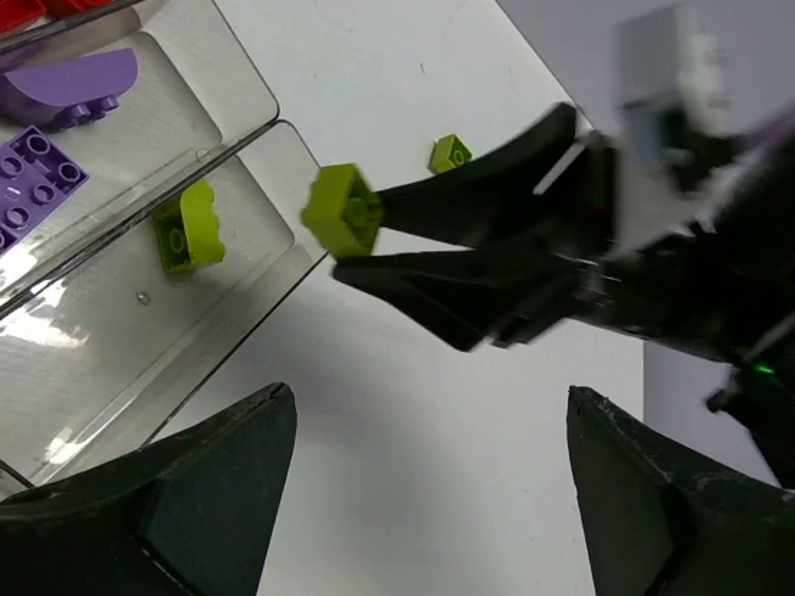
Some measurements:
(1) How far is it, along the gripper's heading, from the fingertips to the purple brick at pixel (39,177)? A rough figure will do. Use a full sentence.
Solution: Moving straight along its axis, the tool tip reaches the level of the purple brick at pixel (39,177) after 0.14 meters.
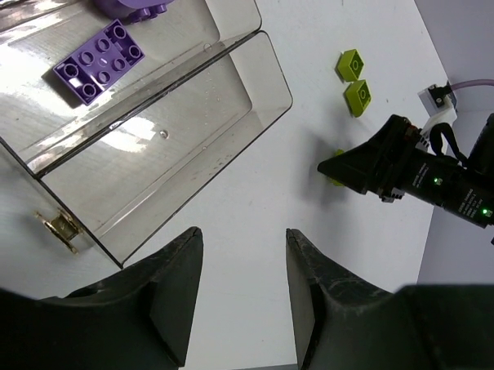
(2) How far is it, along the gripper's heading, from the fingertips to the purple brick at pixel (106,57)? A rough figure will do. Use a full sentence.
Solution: Moving straight along its axis, the tool tip reaches the level of the purple brick at pixel (106,57) after 0.15 meters.
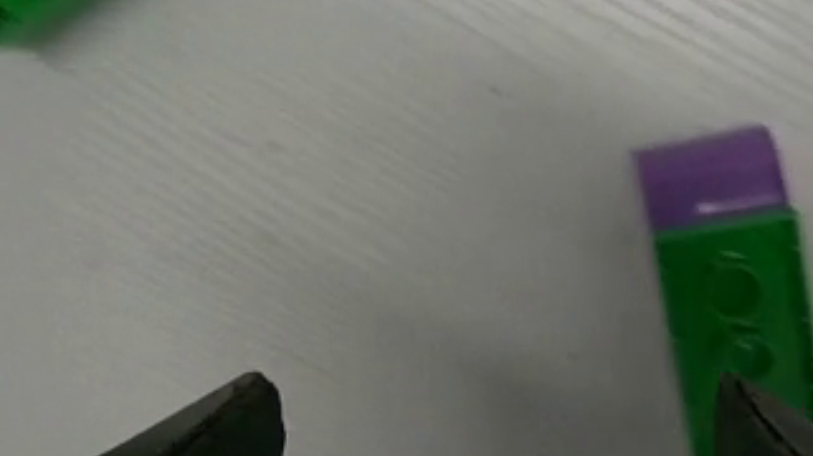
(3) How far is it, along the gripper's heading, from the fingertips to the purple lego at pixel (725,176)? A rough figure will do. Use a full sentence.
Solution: Moving straight along its axis, the tool tip reaches the level of the purple lego at pixel (725,176) after 0.08 meters.
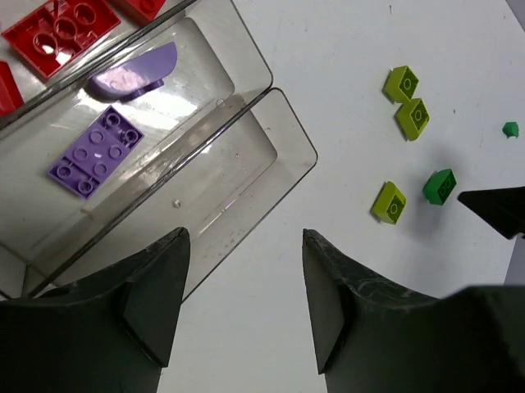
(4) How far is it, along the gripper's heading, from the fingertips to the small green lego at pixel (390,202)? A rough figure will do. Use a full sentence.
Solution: Moving straight along its axis, the tool tip reaches the level of the small green lego at pixel (390,202) after 0.19 meters.
